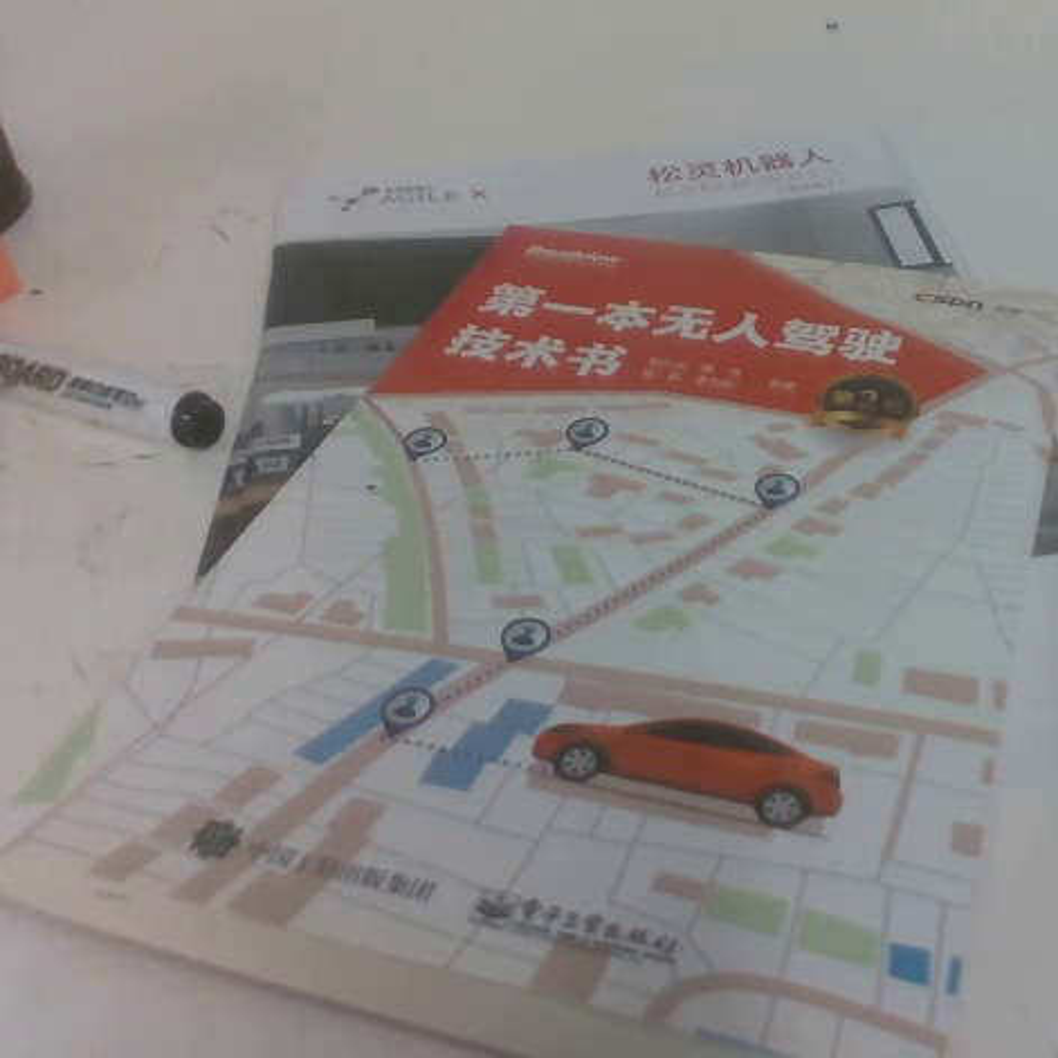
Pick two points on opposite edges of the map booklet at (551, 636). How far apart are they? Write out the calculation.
True size ≈ 18.4 cm
Opposite edges: (200, 582), (1006, 707)
Size in the image = √((1006 − 200)² + (707 − 582)²) = 816 px
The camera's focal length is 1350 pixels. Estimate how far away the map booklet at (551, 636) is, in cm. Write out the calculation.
Distance = focal length × true size / size in the image = 1350 × 18.4 / 816 = 30.4 cm
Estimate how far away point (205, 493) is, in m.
0.36
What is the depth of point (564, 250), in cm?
41.2
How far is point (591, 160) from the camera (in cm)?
49.6
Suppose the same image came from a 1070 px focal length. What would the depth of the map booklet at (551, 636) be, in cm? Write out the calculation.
Distance = focal length × true size / size in the image = 1070 × 18.4 / 816 = 24.1 cm
